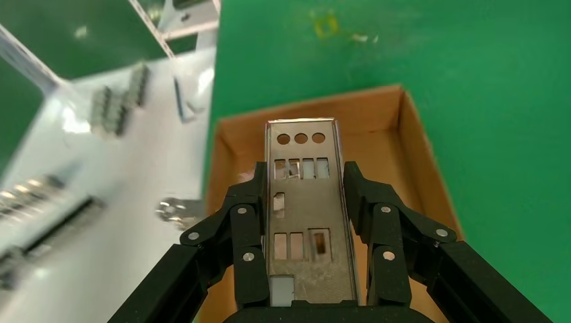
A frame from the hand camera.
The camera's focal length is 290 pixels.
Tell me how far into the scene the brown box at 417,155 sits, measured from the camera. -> ~10.8 in.
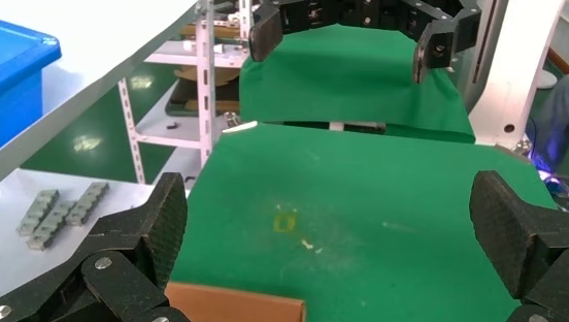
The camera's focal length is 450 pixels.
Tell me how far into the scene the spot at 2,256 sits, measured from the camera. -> ~30.1 in.
